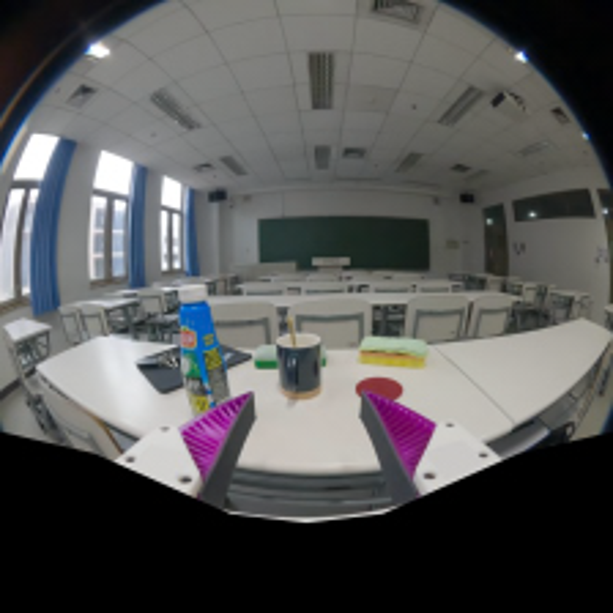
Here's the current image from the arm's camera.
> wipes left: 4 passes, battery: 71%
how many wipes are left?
4 passes
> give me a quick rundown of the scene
It's a classroom with rows of pale desks and chairs, a board on the far wall and blue curtains by the windows on the left. On the nearest table there are a few items, including a blue bottle, a dark mug, sponges and a reddish disc. Two purple-ribbed gripper fingers reach in from the bottom.
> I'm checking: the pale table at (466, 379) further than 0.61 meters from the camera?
no
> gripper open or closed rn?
It's open, with a wide gap between the fingers.
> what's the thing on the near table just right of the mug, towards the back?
It's a sponge, green on top and yellow below.
